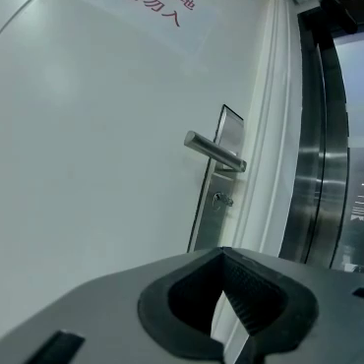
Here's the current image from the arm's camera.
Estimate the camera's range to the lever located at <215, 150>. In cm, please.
21.1 centimetres

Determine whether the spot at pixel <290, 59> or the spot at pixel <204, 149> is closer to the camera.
the spot at pixel <204, 149>

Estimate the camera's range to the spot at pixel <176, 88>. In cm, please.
24.3 centimetres

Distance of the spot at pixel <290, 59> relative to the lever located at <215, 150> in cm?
55.8 centimetres

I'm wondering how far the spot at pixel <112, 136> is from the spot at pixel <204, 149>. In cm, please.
13.3 centimetres

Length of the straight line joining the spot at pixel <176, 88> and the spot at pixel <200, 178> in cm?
17.3 centimetres

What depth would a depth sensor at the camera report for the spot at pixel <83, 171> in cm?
19.4 centimetres

